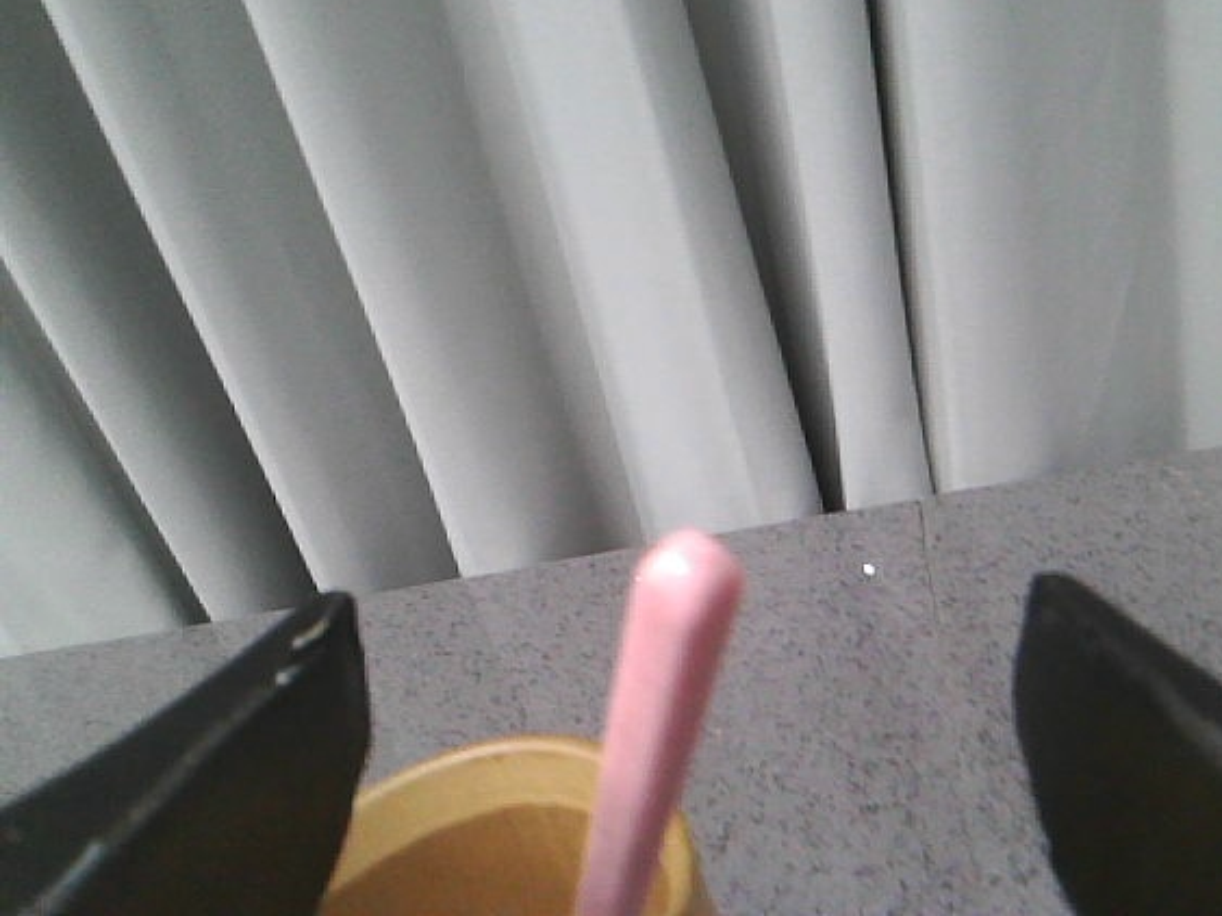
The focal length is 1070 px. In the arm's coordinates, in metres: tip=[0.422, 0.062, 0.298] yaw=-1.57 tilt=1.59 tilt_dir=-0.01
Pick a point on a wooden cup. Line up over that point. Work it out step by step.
Wooden cup: pixel (474, 830)
Where the gripper would land: below the image
Gap right in the image ≈ -0.065 m
Gap up in the image ≈ 0.060 m
Image right, in the arm's axes = (cos(yaw), sin(yaw)) = (cos(-1.57), sin(-1.57)) = (0.001, -1.000)
Image up, in the arm's axes = (-sin(yaw), cos(yaw)) = (1.000, 0.001)
Move = gap right × image right + gap up × image up = -0.065 × (0.001, -1.000) + 0.060 × (1.000, 0.001) = (0.060, 0.065) m
Target = tip + move = (0.422, 0.062) + (0.060, 0.065) = (0.482, 0.127) m
Length of the move = √(0.060² + 0.065²) = 0.088 m
Lined up already (within 0.02 m)? 0.088 ≥ 0.02, so no
